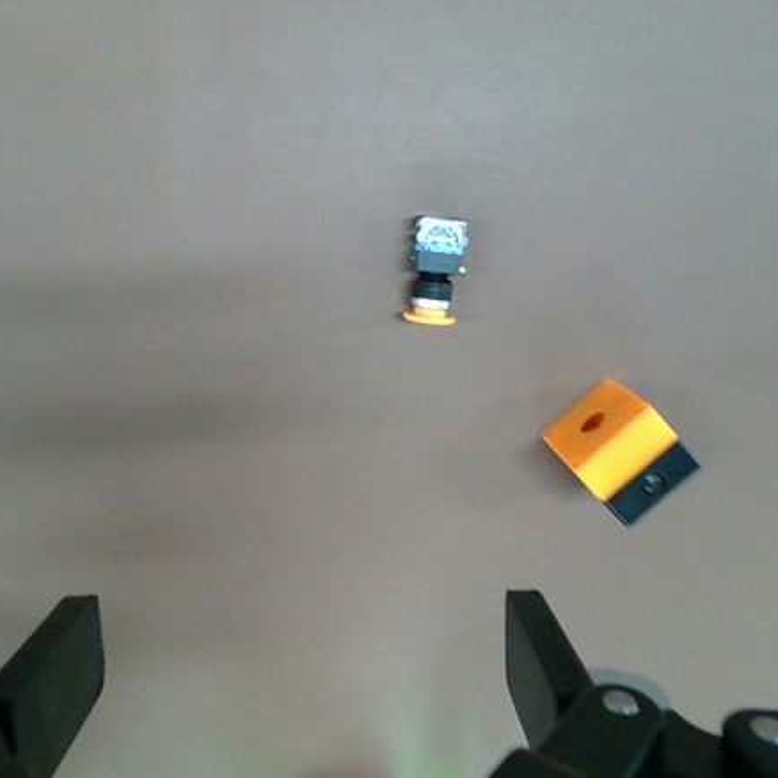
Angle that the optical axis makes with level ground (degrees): 71
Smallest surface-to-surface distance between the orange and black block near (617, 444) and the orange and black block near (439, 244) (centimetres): 12.0
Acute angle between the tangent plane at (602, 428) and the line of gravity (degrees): 2
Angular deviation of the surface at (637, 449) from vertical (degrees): 89
